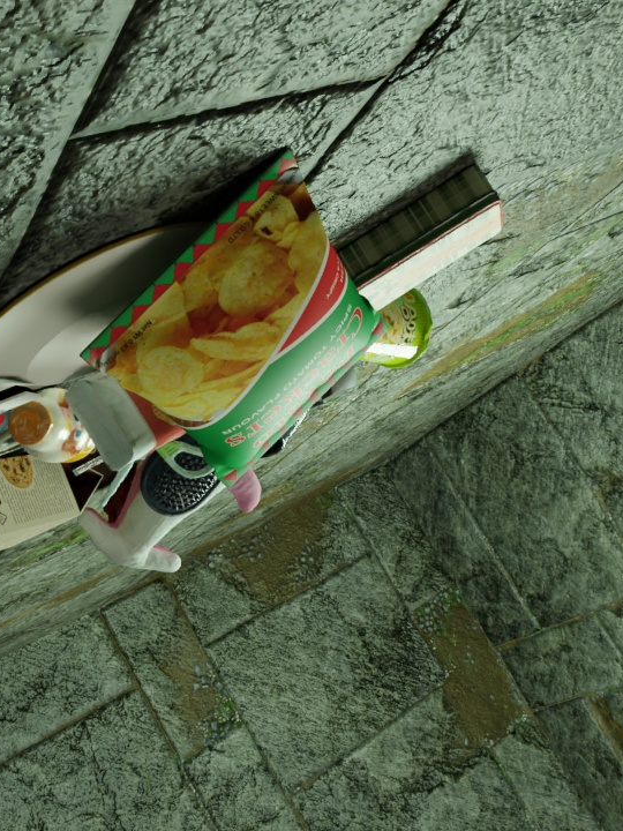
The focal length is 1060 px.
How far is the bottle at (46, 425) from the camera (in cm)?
88.2
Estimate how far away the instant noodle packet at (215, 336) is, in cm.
80.4
